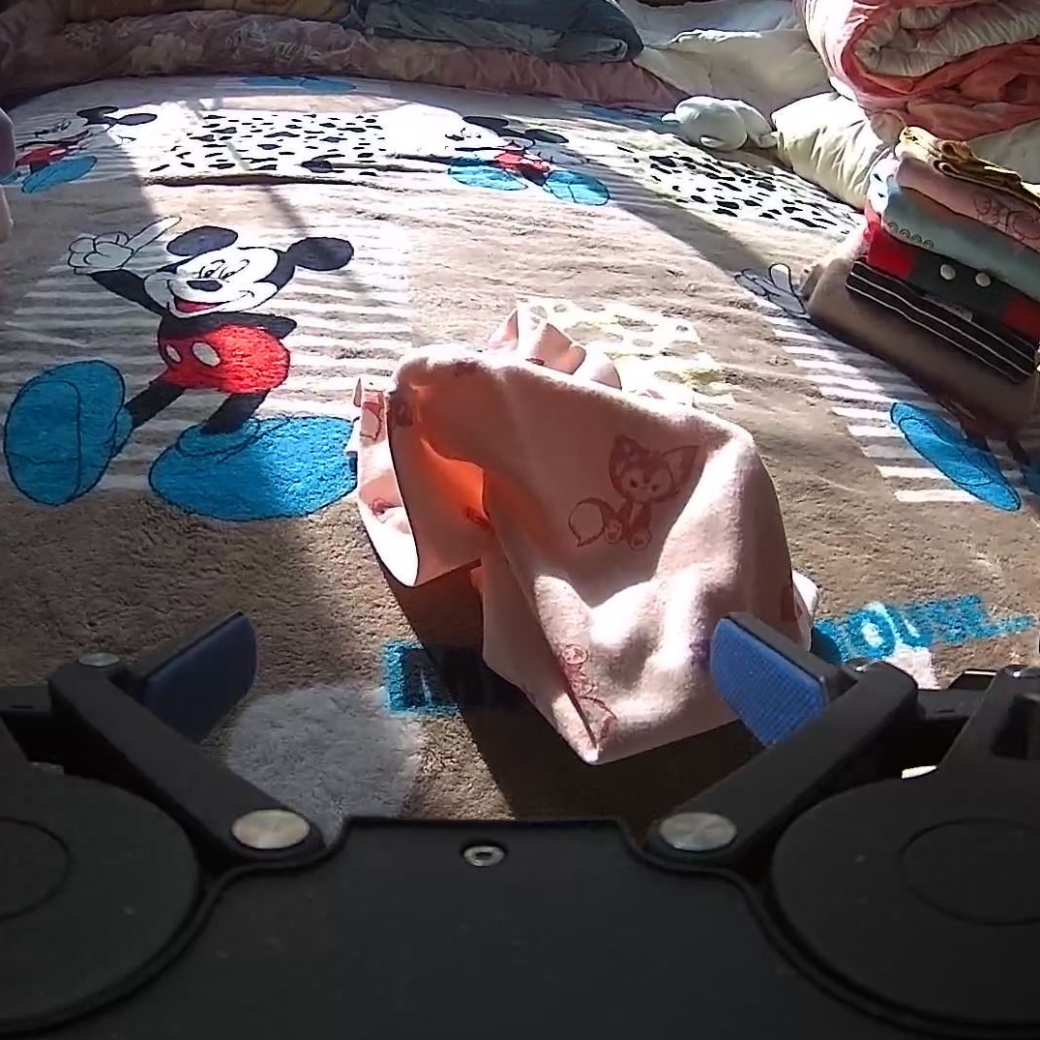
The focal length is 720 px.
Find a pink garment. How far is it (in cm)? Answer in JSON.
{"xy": [618, 520], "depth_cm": 27.3}
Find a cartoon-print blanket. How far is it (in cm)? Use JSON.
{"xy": [107, 455], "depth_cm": 33.5}
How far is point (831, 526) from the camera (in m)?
0.38
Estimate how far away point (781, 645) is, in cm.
12.2
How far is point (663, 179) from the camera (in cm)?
85.7
